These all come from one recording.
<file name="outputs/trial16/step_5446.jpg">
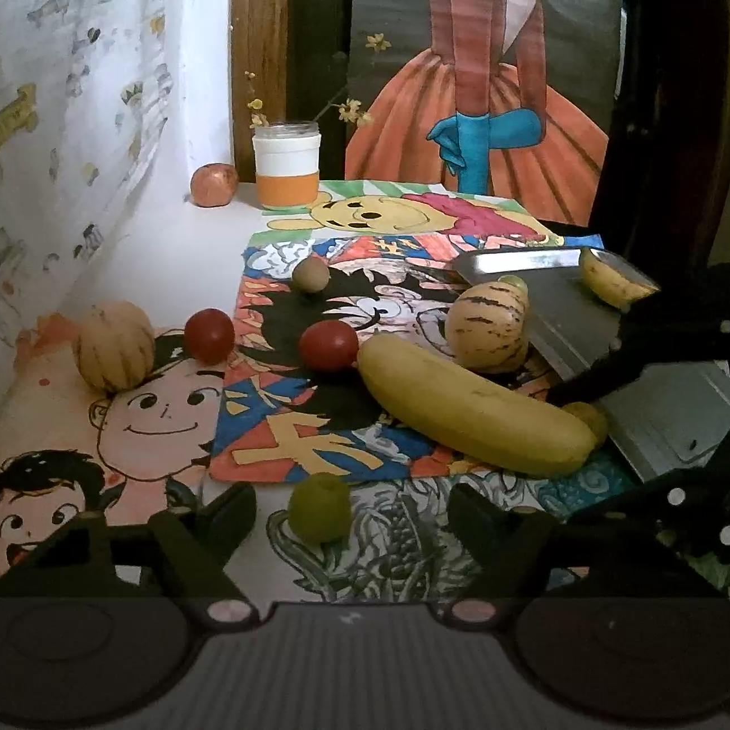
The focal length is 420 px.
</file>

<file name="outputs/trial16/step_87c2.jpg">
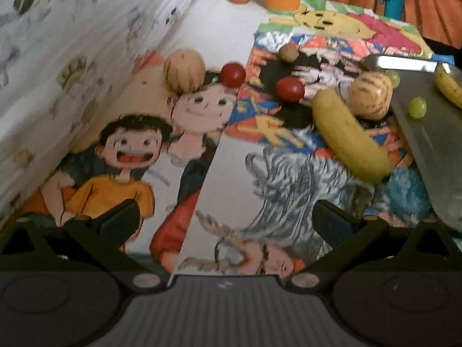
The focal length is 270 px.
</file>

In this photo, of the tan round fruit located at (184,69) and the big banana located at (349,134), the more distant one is the tan round fruit.
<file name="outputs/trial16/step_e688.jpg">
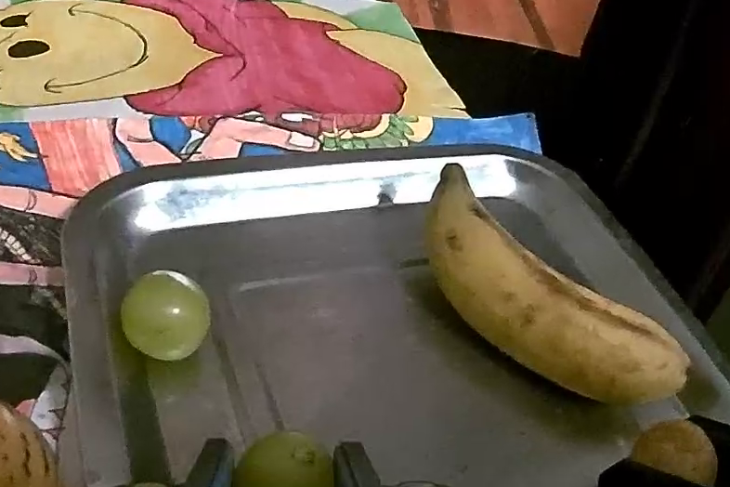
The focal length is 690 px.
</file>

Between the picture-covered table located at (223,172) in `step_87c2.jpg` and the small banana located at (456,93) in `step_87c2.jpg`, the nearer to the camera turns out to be the picture-covered table.
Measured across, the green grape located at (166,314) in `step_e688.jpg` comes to 26 mm.
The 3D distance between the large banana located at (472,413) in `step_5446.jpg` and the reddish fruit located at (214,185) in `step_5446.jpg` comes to 464 mm.
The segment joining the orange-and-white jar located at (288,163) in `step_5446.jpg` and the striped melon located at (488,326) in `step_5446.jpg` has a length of 363 mm.
